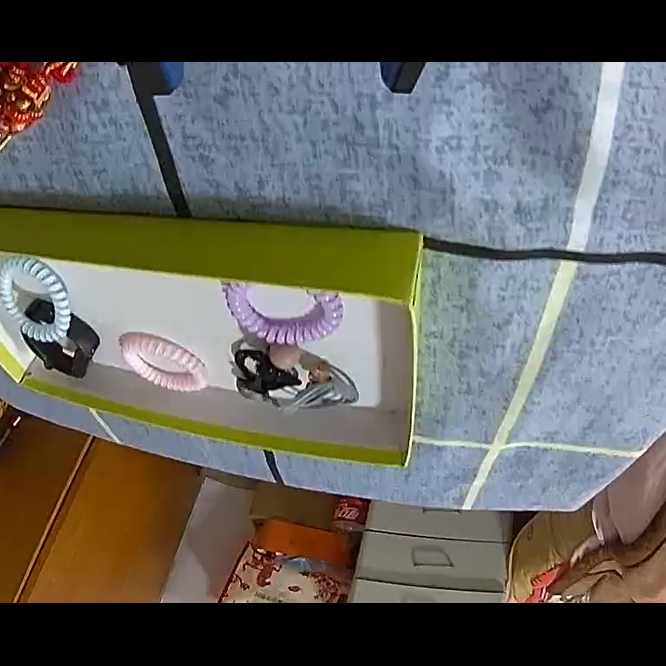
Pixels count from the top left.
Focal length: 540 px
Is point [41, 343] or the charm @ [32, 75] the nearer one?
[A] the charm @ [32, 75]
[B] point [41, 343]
A
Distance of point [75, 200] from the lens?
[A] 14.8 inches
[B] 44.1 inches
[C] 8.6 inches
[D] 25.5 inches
C
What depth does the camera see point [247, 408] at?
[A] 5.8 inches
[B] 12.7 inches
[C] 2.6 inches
B
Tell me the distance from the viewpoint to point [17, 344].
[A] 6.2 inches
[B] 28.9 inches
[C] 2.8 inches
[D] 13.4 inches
D
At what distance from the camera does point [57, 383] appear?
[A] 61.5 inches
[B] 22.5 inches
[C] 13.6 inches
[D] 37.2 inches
C
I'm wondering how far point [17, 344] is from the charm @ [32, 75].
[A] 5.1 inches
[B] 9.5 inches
B
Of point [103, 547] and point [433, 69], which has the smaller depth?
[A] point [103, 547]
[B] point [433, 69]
B
